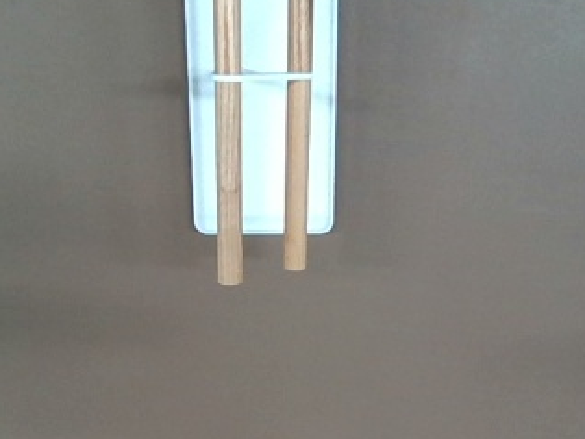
depth of the spot at (211, 360)
A: 47.5 inches
B: 206.3 inches
C: 99.0 inches
D: 22.8 inches
D
depth of the spot at (199, 360)
A: 37.5 inches
B: 22.8 inches
B
depth of the spot at (458, 86)
A: 50.1 inches
B: 76.8 inches
C: 21.3 inches
D: 32.7 inches
C
depth of the spot at (510, 204)
A: 22.1 inches
B: 38.2 inches
A
depth of the spot at (330, 425)
A: 59.3 inches
B: 14.8 inches
C: 23.5 inches
D: 37.3 inches
C
depth of the spot at (24, 236)
A: 21.7 inches
B: 47.7 inches
A
How far from the camera would you say the spot at (202, 430) is?
A: 13.7 inches
B: 23.4 inches
B
How long would a straight line from the spot at (199, 360) to the spot at (211, 360) be, in inches?
0.4 inches
